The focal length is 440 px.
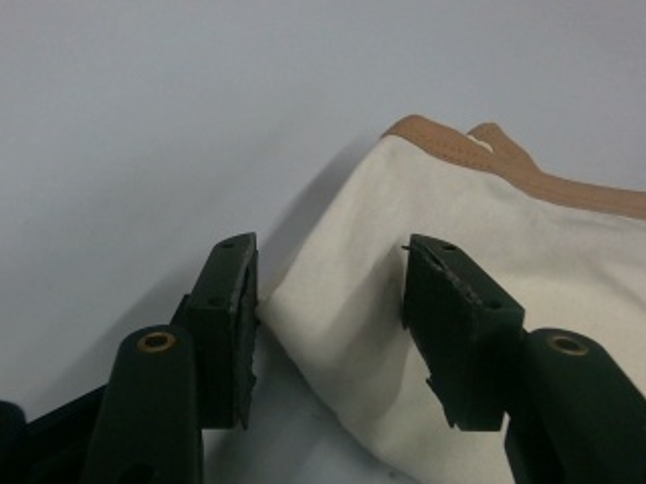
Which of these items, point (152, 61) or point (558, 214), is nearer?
point (558, 214)

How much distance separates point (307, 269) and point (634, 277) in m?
0.113

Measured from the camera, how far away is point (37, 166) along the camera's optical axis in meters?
0.128

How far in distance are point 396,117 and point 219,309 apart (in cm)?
13.0

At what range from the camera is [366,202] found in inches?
3.85

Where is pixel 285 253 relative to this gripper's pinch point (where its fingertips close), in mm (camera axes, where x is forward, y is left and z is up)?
(19, 14, 4)

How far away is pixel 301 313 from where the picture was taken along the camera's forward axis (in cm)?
8.4

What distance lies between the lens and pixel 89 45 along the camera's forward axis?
0.517ft

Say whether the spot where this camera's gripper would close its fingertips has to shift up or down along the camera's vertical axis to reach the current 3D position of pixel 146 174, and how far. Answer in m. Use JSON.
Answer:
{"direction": "up", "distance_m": 0.029}

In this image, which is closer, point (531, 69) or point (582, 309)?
point (582, 309)

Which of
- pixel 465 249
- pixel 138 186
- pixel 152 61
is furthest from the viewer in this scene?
pixel 152 61

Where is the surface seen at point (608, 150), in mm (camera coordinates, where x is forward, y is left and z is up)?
(195, -122, 39)

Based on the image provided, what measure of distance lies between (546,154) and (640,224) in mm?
47

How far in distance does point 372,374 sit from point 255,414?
0.037m

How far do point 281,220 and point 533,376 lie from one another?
0.295 feet

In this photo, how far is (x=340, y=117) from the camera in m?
0.168

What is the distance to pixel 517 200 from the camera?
0.121 m

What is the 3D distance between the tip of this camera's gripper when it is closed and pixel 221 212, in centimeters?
4.3

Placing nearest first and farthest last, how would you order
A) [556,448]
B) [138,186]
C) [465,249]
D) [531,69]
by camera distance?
[556,448] → [465,249] → [138,186] → [531,69]

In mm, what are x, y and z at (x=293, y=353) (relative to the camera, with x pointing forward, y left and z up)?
(85, 6, -22)

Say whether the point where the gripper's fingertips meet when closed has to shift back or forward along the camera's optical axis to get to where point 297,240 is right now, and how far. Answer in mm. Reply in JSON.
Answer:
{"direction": "forward", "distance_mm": 22}

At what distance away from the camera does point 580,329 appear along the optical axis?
4.69 inches

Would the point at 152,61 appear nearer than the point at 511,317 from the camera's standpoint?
No

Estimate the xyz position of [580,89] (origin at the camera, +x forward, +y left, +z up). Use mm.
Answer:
(214, -121, 72)

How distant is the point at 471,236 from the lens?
0.113m

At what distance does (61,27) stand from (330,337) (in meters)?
0.160

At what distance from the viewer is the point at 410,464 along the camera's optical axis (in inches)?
3.46
